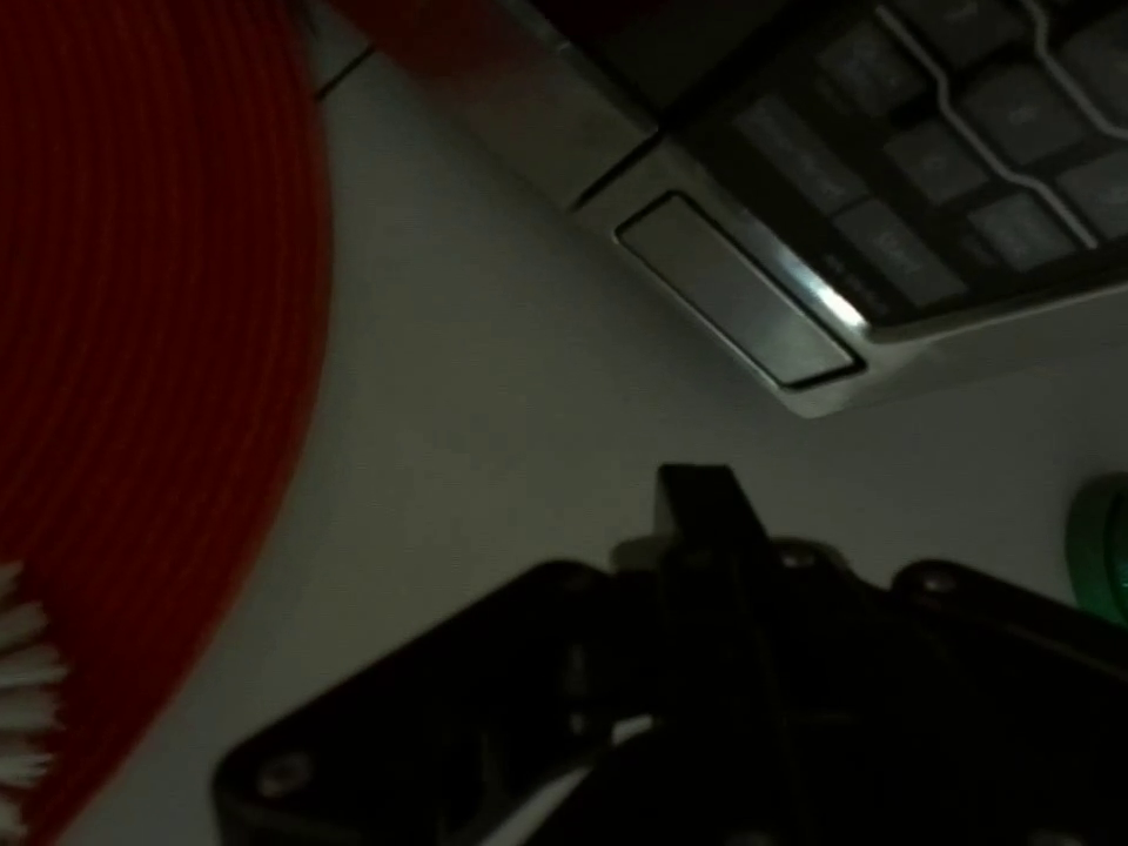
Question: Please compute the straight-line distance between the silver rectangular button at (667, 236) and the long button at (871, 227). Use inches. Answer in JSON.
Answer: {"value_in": 1.9}

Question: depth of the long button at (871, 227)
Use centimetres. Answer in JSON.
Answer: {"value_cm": 17.4}

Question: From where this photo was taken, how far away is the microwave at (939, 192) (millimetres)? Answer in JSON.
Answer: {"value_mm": 160}

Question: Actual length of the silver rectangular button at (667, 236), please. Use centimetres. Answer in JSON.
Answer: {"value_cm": 6.2}

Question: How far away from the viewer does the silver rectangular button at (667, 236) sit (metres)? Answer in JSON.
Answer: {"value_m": 0.205}

